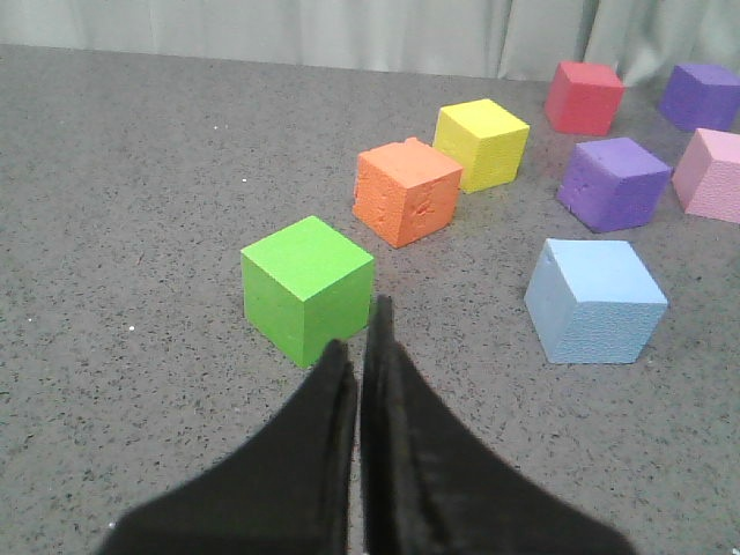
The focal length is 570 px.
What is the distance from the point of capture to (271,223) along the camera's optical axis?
474mm

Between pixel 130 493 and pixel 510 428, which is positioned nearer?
pixel 130 493

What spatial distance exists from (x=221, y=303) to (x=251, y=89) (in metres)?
0.35

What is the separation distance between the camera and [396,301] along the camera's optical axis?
416mm

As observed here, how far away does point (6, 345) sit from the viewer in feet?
1.17

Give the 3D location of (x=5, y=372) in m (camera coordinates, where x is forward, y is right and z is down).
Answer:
(0.341, -0.218, 0.072)

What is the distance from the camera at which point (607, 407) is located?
0.36m

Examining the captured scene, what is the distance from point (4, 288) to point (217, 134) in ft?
0.83

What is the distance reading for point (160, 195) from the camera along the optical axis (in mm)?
491

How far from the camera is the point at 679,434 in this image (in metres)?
0.35

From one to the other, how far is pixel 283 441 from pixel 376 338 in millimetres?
39

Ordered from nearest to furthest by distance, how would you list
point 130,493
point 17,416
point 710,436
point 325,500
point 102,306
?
point 325,500 → point 130,493 → point 17,416 → point 710,436 → point 102,306

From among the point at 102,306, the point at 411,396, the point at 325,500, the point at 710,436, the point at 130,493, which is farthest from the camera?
the point at 102,306

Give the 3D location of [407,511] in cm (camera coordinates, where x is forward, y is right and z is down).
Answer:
(6.7, 0.4, 3.1)

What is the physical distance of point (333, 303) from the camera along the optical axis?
0.35m

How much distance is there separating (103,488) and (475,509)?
0.953 ft

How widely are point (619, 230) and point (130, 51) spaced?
615 mm

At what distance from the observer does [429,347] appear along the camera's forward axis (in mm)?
385

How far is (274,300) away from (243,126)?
0.31m

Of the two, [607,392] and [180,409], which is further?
[607,392]

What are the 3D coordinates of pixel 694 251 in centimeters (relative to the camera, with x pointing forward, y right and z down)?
(49.5, 28.0, 0.0)

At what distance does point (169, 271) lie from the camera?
0.42 metres
